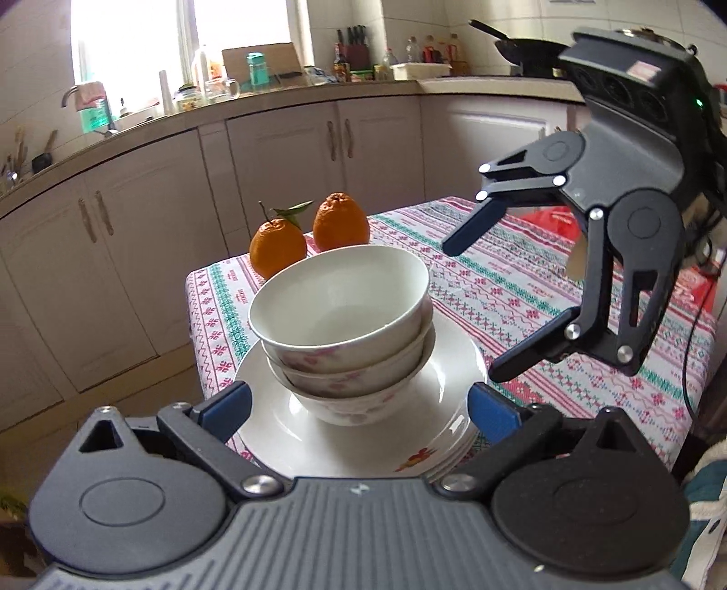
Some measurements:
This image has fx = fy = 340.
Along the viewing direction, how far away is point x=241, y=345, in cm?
33.6

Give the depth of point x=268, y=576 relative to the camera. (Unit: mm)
37

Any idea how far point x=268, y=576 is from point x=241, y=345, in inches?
12.6

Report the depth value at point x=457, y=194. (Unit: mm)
1155

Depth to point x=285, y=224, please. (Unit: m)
0.418

